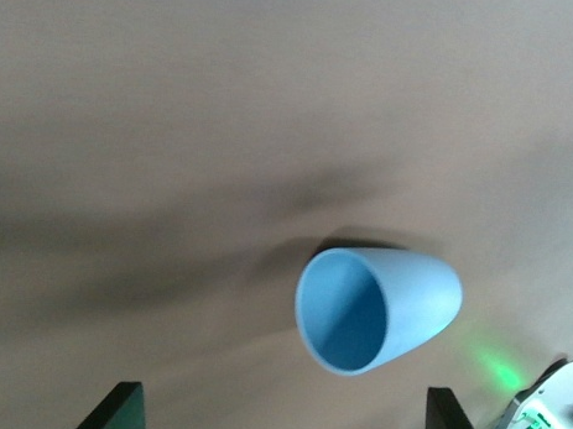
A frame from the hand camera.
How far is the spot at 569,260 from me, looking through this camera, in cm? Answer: 56.9
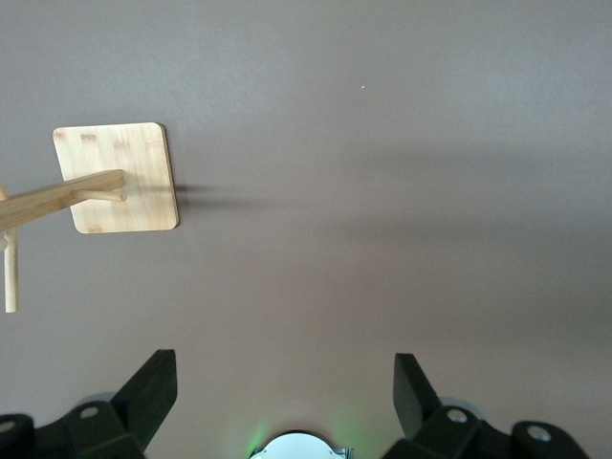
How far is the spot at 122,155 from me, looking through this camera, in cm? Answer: 54.3
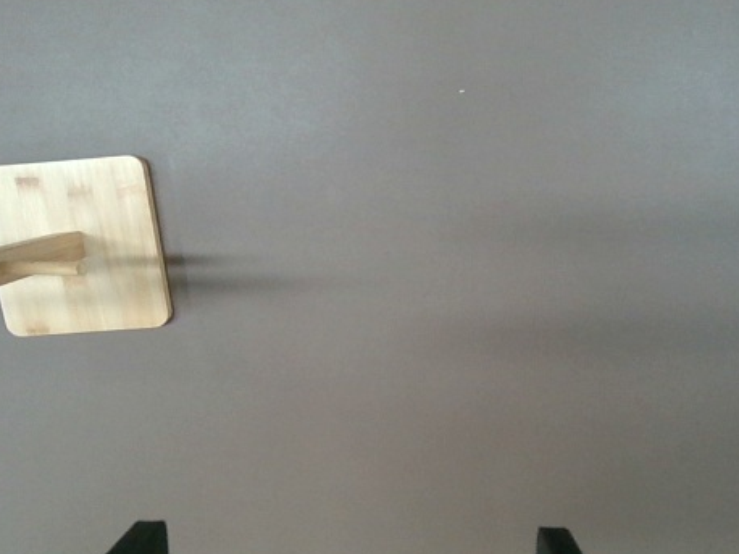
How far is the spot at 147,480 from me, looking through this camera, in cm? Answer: 65.3
